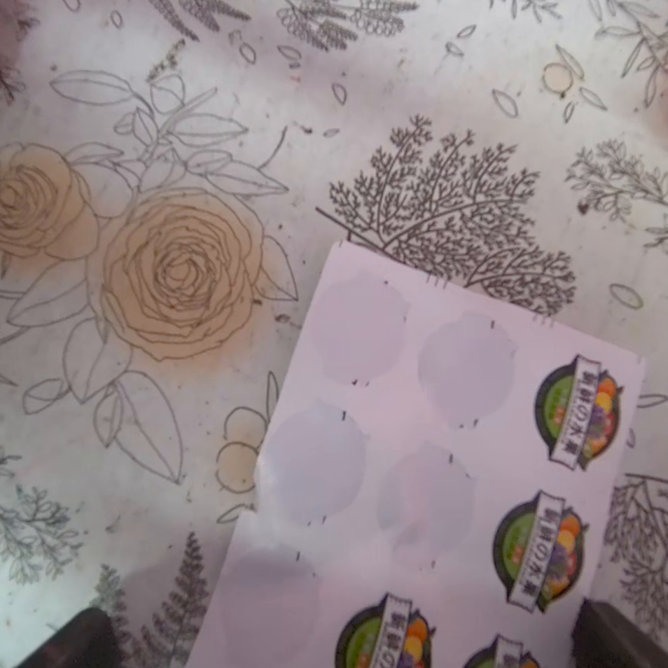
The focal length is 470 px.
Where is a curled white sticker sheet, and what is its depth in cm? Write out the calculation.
Location: (380, 662)
Edges: (239, 518), (570, 634)
Size in the image = √((570 - 239)² + (634 - 518)²) = 351 px
Real size ≈ 7.4 cm
Depth = focal length · real size / size in the image = 470 · 7.4 / 351 = 9.9 cm
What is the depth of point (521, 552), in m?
0.101
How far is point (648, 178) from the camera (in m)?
0.111
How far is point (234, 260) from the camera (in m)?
0.110
